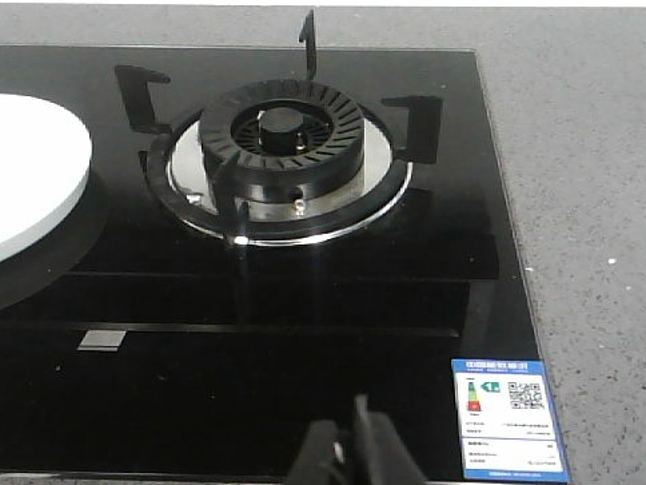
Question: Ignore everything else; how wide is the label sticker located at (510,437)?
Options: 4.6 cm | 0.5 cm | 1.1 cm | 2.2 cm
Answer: 4.6 cm

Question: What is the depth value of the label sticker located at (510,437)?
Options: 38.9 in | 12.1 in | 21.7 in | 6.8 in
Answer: 12.1 in

